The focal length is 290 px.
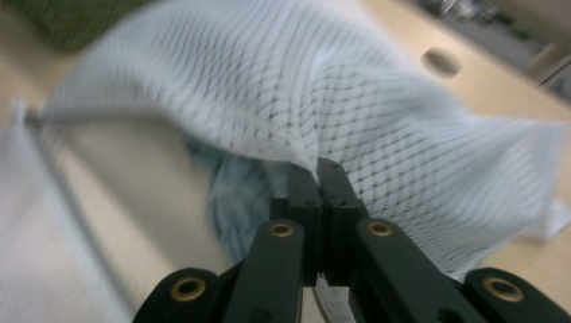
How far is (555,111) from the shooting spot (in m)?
0.351

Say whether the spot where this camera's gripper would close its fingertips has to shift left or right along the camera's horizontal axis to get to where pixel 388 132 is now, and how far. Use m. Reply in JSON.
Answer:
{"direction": "right", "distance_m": 0.035}

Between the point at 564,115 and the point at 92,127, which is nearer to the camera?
the point at 92,127

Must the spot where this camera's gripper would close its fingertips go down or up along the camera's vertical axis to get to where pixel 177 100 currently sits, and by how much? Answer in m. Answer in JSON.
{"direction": "up", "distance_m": 0.034}

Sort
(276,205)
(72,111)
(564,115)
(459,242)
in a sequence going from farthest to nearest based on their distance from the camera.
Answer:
(564,115)
(72,111)
(459,242)
(276,205)

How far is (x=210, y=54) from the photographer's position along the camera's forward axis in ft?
0.453

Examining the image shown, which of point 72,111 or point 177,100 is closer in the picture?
point 177,100

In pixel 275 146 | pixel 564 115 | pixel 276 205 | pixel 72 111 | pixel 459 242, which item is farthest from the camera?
pixel 564 115

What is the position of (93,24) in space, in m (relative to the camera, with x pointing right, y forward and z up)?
(-0.175, 0.266, 0.125)

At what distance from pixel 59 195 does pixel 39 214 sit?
0.051 feet

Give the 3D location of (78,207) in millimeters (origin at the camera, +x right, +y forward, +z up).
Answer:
(-140, 197, -32)

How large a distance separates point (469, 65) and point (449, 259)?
305mm

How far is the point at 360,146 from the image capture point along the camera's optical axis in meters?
0.121

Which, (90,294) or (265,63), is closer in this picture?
(265,63)

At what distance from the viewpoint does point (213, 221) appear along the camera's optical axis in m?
0.211

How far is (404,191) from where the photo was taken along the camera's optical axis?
12.0cm

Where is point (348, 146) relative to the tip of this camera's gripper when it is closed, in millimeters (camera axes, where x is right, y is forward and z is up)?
(17, 8, 13)

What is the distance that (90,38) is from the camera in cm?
27.2

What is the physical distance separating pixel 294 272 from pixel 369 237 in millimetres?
21

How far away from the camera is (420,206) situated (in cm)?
12.4

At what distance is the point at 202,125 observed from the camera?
0.124 metres

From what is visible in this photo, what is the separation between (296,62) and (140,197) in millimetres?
153

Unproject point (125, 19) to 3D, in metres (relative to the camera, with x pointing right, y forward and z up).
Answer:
(-0.157, 0.286, 0.140)

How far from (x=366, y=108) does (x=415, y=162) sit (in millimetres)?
30

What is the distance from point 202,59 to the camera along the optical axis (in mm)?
140

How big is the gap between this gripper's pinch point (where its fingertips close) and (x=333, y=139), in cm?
2.0

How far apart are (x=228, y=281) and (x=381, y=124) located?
89mm
